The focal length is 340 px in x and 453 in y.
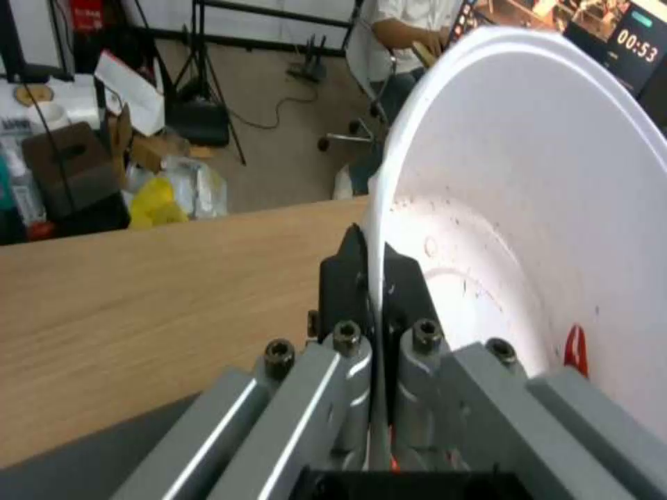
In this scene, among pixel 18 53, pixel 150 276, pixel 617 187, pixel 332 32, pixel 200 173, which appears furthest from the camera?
pixel 332 32

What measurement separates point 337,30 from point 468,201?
3.151 metres

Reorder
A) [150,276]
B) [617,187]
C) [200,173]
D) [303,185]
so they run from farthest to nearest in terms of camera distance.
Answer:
1. [303,185]
2. [200,173]
3. [150,276]
4. [617,187]

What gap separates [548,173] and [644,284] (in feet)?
0.228

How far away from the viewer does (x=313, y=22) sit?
266.1cm

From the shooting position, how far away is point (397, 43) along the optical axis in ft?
5.501

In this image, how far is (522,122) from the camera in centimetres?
19.7

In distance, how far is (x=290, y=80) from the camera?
2743mm

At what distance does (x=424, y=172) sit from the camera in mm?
204

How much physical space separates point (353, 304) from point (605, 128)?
179 mm

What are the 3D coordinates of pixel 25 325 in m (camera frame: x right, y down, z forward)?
(-0.403, 0.072, 0.439)

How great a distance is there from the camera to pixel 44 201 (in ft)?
2.425

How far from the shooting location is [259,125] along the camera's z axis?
229.4cm

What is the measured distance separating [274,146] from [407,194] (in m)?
2.111

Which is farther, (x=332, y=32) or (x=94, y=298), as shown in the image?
(x=332, y=32)

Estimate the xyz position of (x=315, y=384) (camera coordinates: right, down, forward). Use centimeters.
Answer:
(-0.4, 2.4, 8.1)

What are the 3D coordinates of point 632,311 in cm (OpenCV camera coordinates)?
(17.6, 2.6, 19.5)

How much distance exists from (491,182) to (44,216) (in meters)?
0.908

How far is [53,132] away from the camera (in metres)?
0.795

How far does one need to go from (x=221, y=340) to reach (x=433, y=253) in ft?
1.300

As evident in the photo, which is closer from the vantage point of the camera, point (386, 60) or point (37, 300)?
point (37, 300)

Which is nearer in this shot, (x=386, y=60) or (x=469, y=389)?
(x=469, y=389)

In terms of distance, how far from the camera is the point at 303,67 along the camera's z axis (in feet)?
9.256
